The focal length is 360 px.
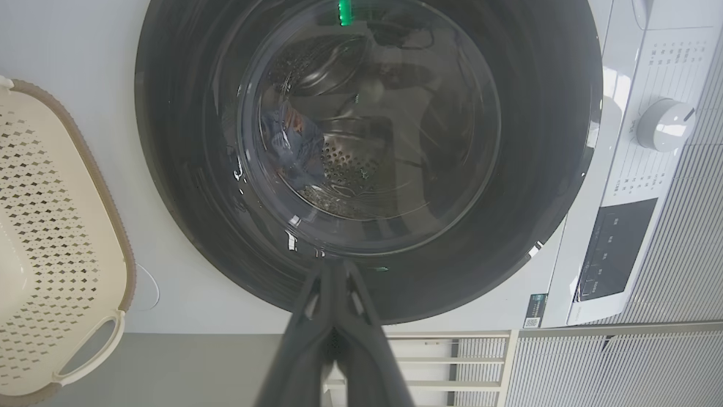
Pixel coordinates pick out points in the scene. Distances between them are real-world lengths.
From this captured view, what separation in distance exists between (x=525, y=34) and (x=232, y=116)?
30.8 cm

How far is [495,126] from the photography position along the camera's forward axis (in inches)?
15.68

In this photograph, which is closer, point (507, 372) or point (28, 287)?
point (28, 287)

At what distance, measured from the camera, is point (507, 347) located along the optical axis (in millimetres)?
1703

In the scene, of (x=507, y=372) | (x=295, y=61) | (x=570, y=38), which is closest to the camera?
(x=570, y=38)

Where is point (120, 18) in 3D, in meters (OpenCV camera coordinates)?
(-0.246, -0.190, 0.359)

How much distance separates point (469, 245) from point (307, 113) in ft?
0.842

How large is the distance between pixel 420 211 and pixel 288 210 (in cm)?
17.2

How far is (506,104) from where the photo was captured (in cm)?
38.1

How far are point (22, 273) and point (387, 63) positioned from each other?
1.762 feet

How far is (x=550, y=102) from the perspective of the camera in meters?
0.356

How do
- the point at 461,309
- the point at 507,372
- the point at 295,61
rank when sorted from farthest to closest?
the point at 507,372
the point at 461,309
the point at 295,61

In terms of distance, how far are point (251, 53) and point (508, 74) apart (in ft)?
0.862

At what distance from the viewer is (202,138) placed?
1.275ft

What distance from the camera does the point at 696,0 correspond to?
1.158 ft

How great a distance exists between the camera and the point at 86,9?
14.01 inches

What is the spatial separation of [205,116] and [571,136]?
0.373 m

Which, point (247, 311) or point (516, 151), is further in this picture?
point (247, 311)

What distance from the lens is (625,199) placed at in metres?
0.433

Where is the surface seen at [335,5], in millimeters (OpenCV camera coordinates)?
(-26, -198, 370)

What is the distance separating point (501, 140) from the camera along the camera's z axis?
1.301 feet

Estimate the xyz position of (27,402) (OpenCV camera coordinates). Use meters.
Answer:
(-0.308, 0.182, 0.288)

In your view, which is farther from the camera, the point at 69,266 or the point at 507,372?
the point at 507,372
